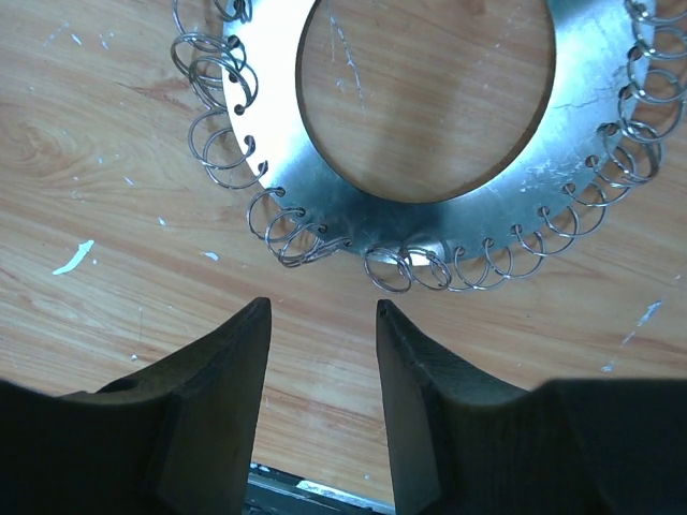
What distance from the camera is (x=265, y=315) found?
0.444 ft

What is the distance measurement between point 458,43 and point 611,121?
0.06 meters

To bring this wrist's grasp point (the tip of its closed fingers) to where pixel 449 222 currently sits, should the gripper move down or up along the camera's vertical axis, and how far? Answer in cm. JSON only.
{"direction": "up", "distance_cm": 3.2}

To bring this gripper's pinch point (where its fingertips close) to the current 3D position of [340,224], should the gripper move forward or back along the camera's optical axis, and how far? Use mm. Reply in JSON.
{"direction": "forward", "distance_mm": 24}

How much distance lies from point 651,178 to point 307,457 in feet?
0.73

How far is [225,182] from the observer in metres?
0.17

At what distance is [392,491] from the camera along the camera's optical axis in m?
0.25

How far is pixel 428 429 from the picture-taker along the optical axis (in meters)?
0.06

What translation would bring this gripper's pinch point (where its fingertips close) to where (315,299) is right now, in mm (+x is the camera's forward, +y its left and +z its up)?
(45, 5, -1)

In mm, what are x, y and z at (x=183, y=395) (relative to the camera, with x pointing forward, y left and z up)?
(67, 25, -23)

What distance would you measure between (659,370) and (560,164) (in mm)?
115

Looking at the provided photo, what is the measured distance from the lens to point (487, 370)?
201 mm

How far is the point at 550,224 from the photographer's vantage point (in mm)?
162

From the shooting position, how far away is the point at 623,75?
0.13 m

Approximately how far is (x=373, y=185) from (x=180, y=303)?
11.2 centimetres

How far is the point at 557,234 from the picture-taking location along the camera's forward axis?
0.540 feet

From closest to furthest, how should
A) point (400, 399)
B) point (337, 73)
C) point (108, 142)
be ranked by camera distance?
point (400, 399), point (337, 73), point (108, 142)

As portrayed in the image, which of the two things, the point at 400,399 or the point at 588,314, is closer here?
the point at 400,399

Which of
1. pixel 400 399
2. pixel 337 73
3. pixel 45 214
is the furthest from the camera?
pixel 45 214

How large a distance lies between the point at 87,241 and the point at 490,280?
0.18 meters

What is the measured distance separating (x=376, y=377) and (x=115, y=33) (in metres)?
0.18

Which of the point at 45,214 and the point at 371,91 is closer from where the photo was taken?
the point at 371,91

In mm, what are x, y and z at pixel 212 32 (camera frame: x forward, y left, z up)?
(146, 45, 78)

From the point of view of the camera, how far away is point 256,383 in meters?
0.12

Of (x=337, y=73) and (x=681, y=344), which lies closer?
(x=337, y=73)

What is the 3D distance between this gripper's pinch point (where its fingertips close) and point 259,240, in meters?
0.05

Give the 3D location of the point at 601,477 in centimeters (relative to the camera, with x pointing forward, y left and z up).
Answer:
(2.9, -1.8, -1.6)
